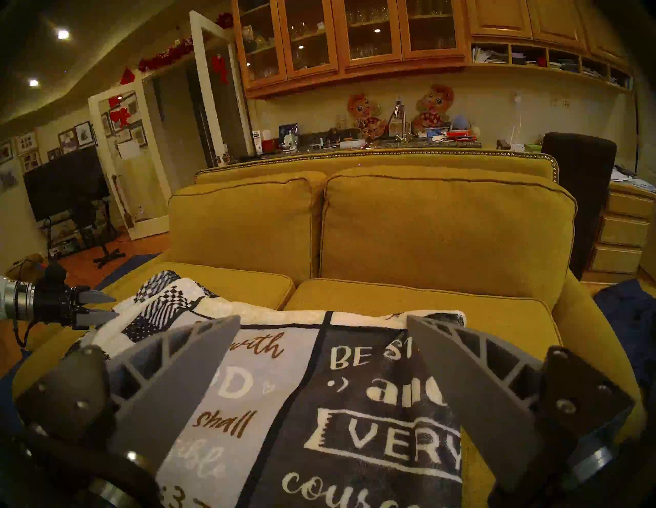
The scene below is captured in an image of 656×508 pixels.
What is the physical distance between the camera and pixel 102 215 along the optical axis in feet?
11.322

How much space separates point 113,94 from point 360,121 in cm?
316.5

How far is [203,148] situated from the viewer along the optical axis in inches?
140.04

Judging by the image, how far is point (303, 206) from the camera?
72.0 cm

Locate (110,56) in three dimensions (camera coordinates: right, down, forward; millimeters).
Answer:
(-2587, -2368, 2227)

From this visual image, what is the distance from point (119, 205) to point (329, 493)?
418.6cm

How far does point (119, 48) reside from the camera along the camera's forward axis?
2119 millimetres

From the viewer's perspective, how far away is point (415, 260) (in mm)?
574

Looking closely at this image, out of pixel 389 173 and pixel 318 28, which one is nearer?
pixel 389 173

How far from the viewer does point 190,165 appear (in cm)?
353.7

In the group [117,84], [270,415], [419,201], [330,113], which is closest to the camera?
[270,415]

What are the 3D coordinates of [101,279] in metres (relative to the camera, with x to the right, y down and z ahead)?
(-2.356, 0.299, 2.313)

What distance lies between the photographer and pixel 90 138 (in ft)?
10.759

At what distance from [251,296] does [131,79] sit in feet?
12.698

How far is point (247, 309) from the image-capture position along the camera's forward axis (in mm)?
452

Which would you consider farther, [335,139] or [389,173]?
[335,139]

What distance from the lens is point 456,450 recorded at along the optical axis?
0.178 metres

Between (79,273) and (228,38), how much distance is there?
121.43 inches

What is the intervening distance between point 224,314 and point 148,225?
366.3 centimetres

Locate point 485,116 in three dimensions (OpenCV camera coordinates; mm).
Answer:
(1212, -1008, 1655)

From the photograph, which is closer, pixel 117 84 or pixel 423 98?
pixel 423 98

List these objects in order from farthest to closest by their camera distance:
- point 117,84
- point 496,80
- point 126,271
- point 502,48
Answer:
point 117,84
point 126,271
point 496,80
point 502,48

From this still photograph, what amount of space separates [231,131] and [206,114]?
1.320ft
